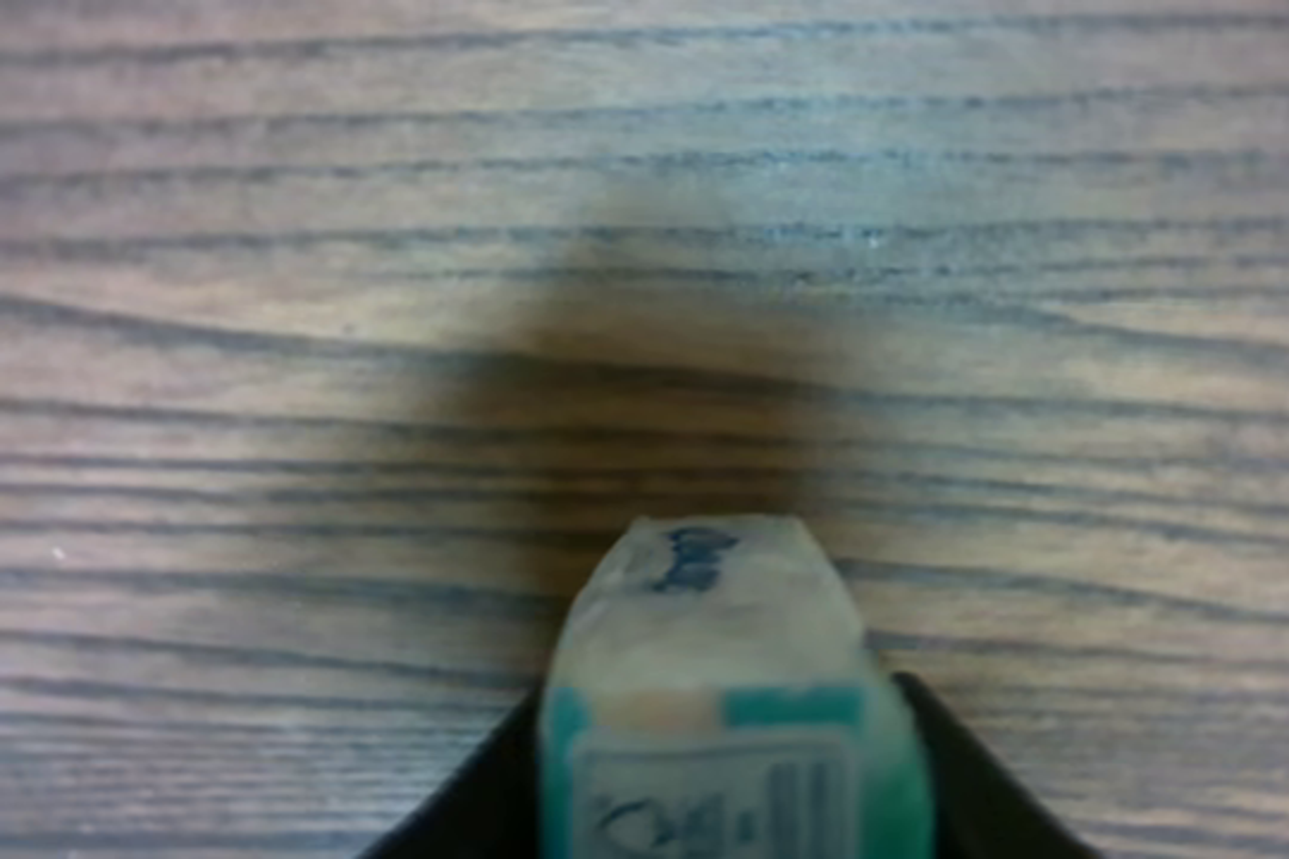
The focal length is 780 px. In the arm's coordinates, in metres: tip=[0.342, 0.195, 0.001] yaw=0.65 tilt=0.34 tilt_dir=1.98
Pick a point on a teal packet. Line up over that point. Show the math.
Teal packet: at (729, 738)
Where the gripper would land: (750, 680)
Gap right in the image ≈ -0.005 m
Gap up in the image ≈ 0.012 m (as if seen from straight overhead; perspective puts the point's pixel below the landing spot)
Image right, in the arm's axes = (cos(yaw), sin(yaw)) = (cos(0.65), sin(0.65)) = (0.796, 0.605)
Image up, in the arm's axes = (-sin(yaw), cos(yaw)) = (-0.605, 0.796)
Move = gap right × image right + gap up × image up = -0.005 × (0.796, 0.605) + 0.012 × (-0.605, 0.796) = (-0.011, 0.007) m
Goal = tip + move = (0.342, 0.195) + (-0.011, 0.007) = (0.331, 0.202) m
Length of the move = √((-0.011)² + 0.007²) = 0.013 m
Lined up to begin with (within 0.02 m)? 0.013 < 0.02, so yes
